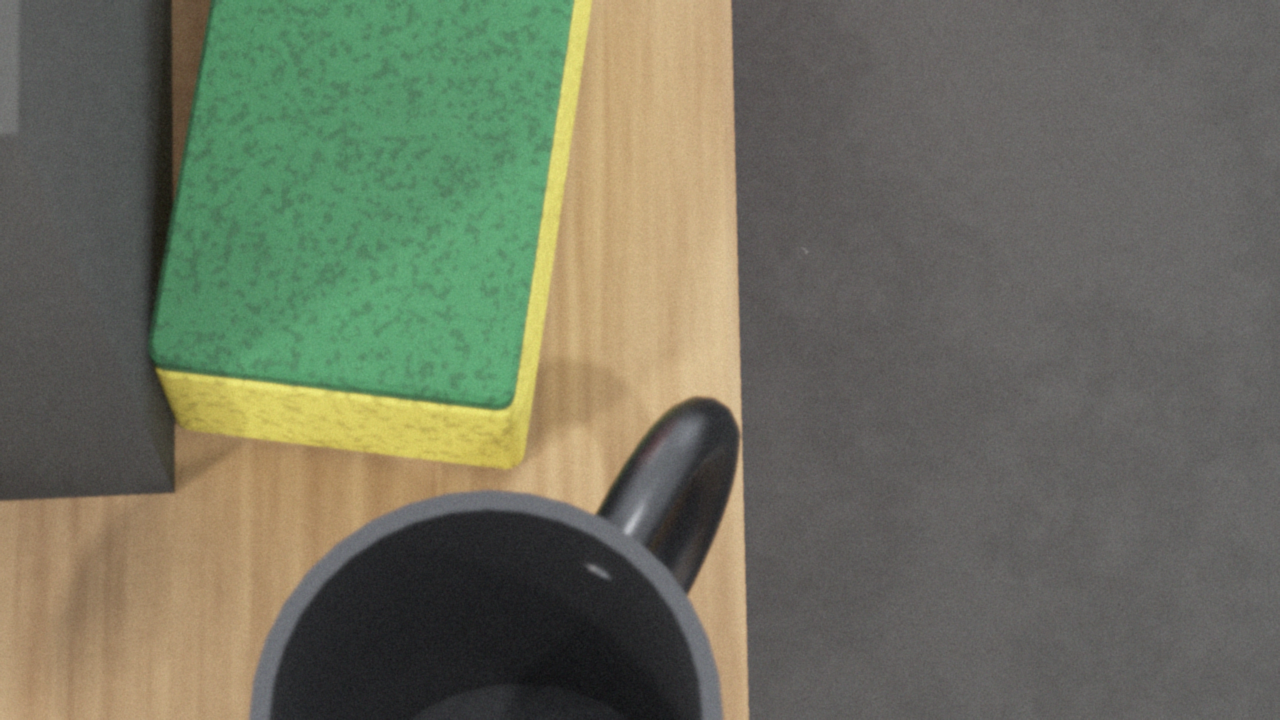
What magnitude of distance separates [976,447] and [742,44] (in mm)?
192

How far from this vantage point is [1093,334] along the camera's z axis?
1.540 metres

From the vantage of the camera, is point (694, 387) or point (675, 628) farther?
point (694, 387)

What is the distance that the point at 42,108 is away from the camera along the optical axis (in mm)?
563

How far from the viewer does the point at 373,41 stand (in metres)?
0.684

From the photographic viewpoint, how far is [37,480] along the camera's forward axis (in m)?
0.689

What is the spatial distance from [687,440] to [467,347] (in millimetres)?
73

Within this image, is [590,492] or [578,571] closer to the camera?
[578,571]

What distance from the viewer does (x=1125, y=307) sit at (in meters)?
1.544

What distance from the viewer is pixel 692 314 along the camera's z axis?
70.9cm

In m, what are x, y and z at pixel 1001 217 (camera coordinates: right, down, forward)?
(0.143, -0.056, 1.556)

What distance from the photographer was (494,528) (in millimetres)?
593

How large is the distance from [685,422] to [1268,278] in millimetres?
971

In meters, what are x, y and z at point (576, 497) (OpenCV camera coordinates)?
(-0.011, 0.024, 0.699)

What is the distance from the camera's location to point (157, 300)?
26.38 inches

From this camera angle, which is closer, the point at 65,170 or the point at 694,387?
the point at 65,170

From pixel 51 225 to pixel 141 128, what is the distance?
105 mm

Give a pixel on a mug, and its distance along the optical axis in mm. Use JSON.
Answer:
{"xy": [518, 600], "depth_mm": 631}
